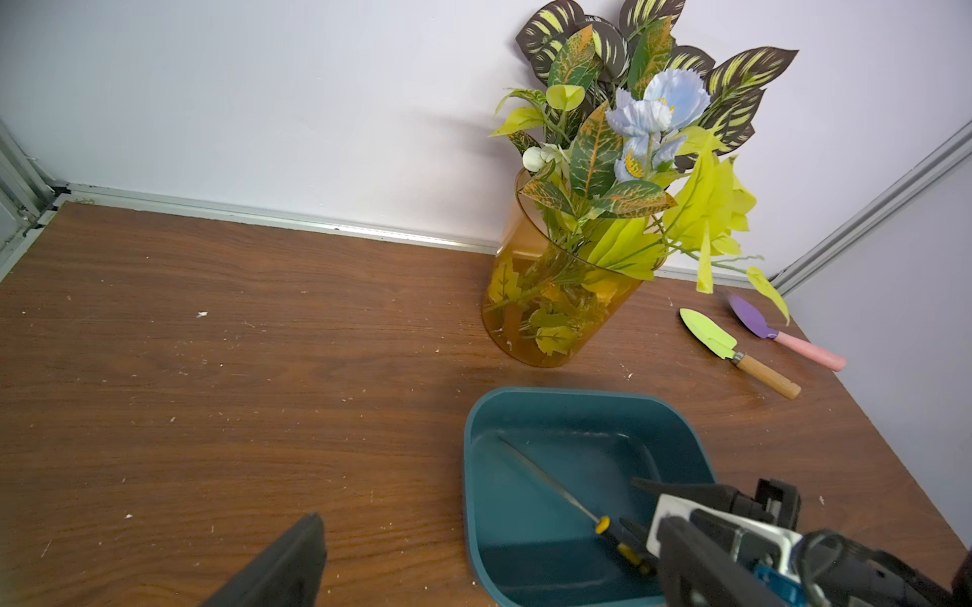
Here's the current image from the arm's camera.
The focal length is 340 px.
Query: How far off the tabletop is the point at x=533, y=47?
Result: 24.7 centimetres
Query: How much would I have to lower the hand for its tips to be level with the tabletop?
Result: 23.4 centimetres
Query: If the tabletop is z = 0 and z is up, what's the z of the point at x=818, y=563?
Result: 16.7 centimetres
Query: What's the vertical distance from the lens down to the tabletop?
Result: 33.6 centimetres
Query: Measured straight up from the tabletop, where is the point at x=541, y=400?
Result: 5.6 centimetres
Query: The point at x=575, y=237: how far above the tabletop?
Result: 16.0 centimetres
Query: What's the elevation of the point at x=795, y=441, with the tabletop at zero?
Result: 0.0 centimetres
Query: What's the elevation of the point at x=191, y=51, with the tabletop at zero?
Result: 16.1 centimetres
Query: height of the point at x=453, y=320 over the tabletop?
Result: 0.0 centimetres
